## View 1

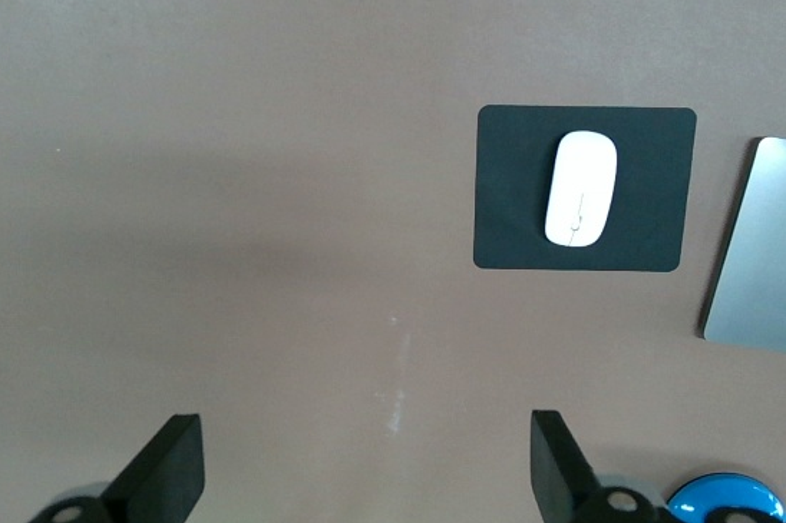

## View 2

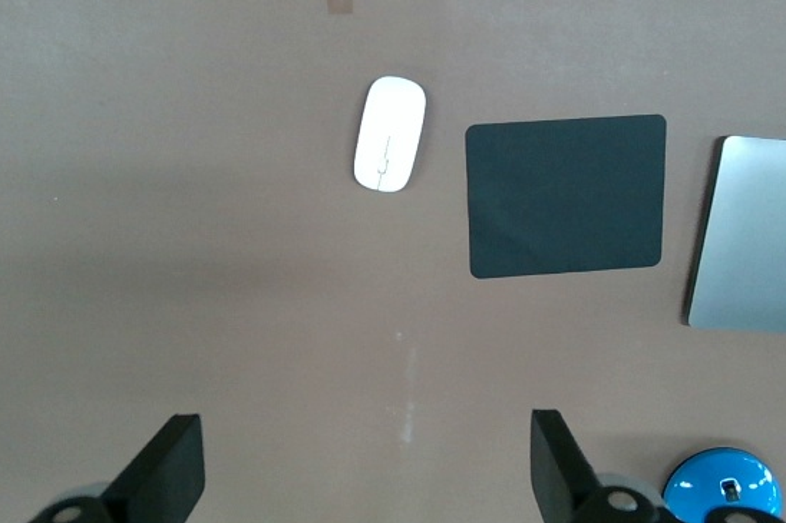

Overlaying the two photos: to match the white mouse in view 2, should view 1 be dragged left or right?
left
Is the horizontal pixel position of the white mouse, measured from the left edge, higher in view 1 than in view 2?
yes
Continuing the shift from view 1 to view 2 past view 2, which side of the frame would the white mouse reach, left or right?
left
